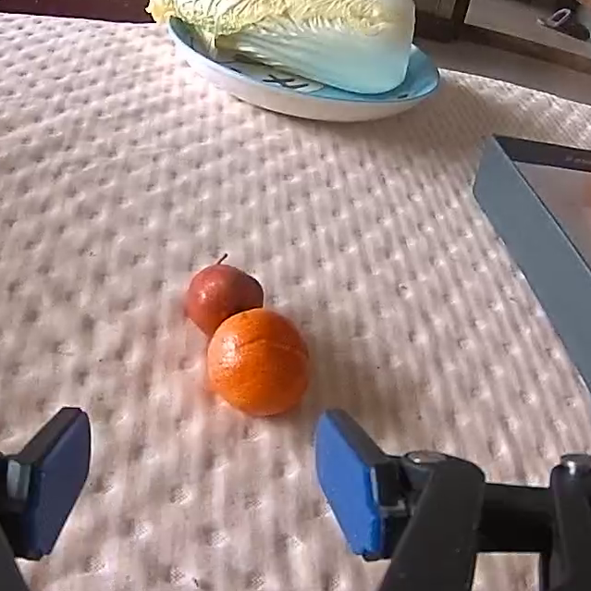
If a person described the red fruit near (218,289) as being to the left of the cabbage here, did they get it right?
yes

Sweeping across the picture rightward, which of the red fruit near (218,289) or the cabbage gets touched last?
the cabbage

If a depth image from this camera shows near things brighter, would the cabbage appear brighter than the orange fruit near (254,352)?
no

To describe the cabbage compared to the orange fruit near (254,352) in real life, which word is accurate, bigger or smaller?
bigger

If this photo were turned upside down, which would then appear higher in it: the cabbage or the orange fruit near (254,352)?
the orange fruit

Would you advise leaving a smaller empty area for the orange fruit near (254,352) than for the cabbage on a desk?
yes

